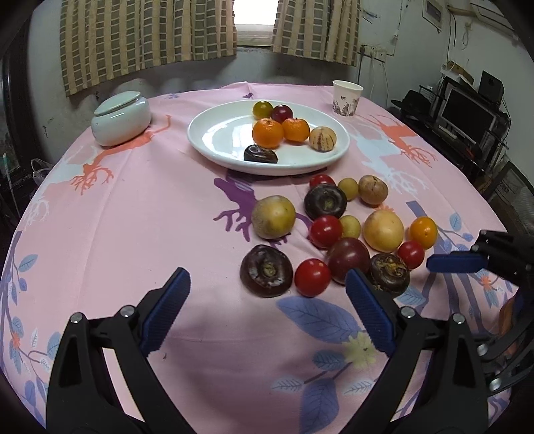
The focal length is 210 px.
Comparing the dark round fruit near (266, 271) with the tomato near (312, 274), which is smaller in real life?
1: the dark round fruit
2: the tomato
=> 2
From the white plate near (219, 133), in which camera directions and by how much does the dark round fruit near (266, 271) lie? Left/right, up/down, forward/back please.
1: right: 7.8 cm, up: 17.6 cm and back: 16.8 cm
2: left: 7.8 cm, down: 17.6 cm and back: 16.8 cm
3: left: 7.8 cm, up: 17.6 cm and back: 16.8 cm
4: right: 7.8 cm, down: 17.6 cm and back: 16.8 cm
=> 4
With the white plate near (219, 133) as the goal, is the required motion of the dark chestnut-like fruit near (388, 273) to the left or to the right in the image?
1: right
2: left
=> 2
